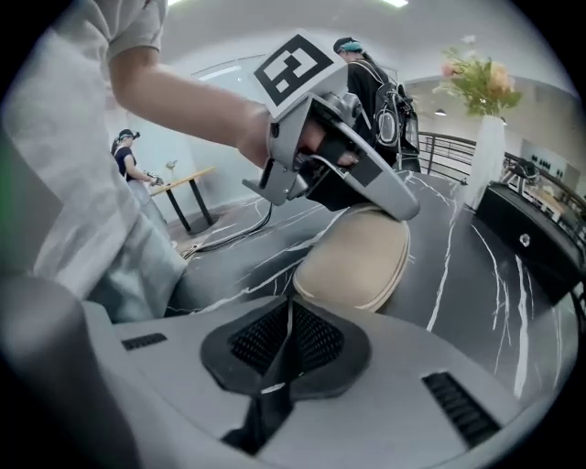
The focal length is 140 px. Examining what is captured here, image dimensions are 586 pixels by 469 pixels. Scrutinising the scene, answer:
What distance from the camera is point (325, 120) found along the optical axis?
100mm

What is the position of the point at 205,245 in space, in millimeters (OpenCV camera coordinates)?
(-161, 29, 229)

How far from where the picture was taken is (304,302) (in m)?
0.08

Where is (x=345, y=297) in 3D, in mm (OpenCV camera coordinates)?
(46, 58, 107)

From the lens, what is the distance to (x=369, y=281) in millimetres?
106

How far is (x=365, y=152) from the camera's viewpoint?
4.00 inches

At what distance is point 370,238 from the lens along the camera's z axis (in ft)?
0.39

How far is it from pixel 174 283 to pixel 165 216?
2.98 meters

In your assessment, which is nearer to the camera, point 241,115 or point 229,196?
point 241,115

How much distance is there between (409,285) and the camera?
0.361 feet

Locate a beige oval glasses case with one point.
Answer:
(357,261)

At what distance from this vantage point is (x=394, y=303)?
0.10 m

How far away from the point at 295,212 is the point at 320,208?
51mm

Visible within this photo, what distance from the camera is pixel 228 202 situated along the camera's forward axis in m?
2.19

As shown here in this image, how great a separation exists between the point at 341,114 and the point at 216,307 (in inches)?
8.81

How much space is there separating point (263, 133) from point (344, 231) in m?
0.13

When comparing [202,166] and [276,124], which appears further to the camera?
[202,166]

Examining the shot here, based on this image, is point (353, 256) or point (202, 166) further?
point (202, 166)
